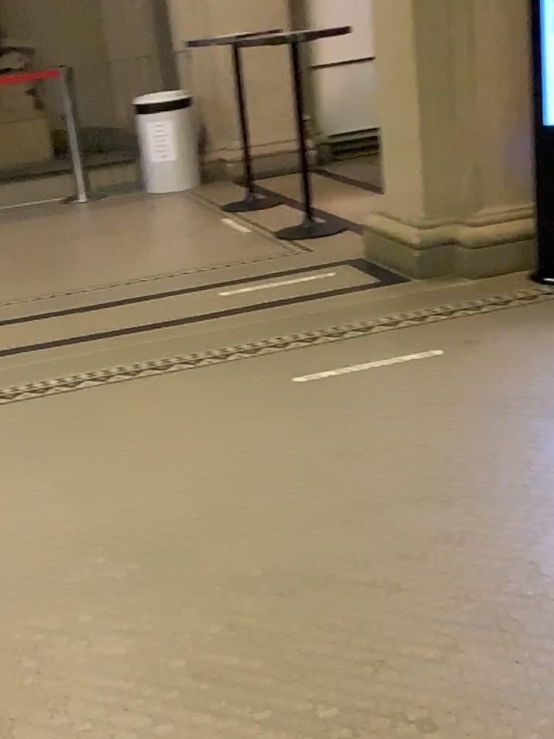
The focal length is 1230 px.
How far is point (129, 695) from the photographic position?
8.32ft

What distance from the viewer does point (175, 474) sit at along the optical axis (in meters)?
3.74

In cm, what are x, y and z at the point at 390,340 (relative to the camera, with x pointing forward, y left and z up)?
(493, -45, 11)

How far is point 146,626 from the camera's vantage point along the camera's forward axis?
9.27 ft

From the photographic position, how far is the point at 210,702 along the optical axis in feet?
8.17

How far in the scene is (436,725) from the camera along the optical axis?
233 centimetres

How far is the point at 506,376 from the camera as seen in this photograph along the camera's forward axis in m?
4.34

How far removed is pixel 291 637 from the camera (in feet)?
8.90

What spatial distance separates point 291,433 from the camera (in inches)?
157

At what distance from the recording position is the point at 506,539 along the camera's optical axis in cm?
309
